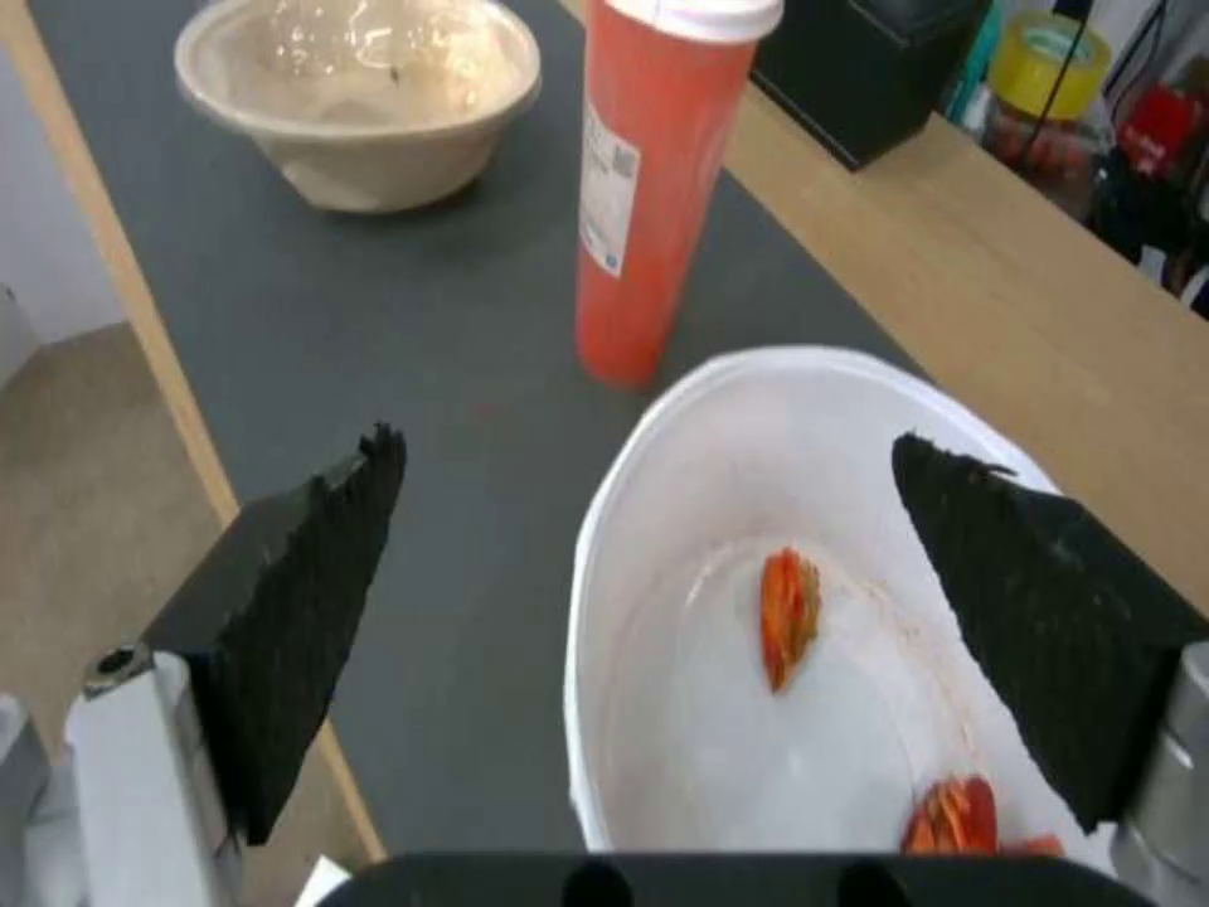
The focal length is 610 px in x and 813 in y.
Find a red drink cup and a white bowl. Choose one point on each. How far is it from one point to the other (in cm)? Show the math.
Red drink cup: pixel (669, 61), depth ≈ 24.2 cm
White bowl: pixel (379, 102), depth ≈ 43.1 cm
Gap across the image ≈ 19.9 cm
Depth gap = 43.1 − 24.2 = 18.9 cm
Total distance = √(gap across the image² + depth gap²) = √(19.9² + 18.9²) = 27.4 cm
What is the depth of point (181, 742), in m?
0.064
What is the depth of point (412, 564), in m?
0.306
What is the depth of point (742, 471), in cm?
29.9
